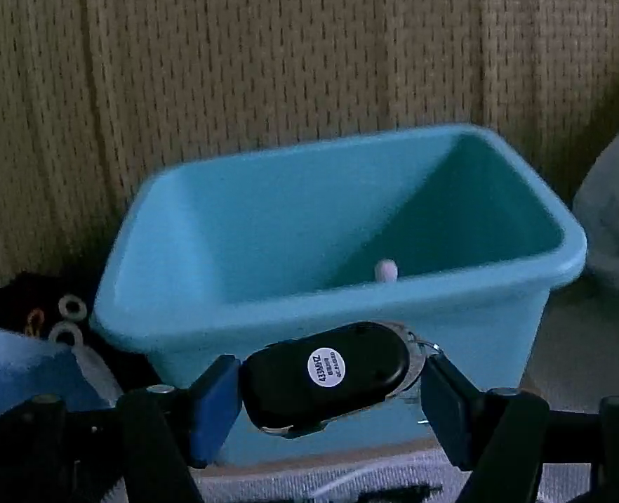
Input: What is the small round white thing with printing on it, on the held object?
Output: It is a sticker.
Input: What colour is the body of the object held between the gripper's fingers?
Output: It is black.
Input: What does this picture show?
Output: A gripper is holding a small rounded device in front of an open plastic bin, with a woven, slatted surface behind it.
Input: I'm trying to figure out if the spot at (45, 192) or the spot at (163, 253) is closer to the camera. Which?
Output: The spot at (163, 253).
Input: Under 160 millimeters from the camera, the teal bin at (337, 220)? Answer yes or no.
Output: No.
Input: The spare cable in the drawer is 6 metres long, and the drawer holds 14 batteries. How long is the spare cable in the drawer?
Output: The spare cable is 6 metres long.
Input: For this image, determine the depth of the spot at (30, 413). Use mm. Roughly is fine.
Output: 85 millimeters.
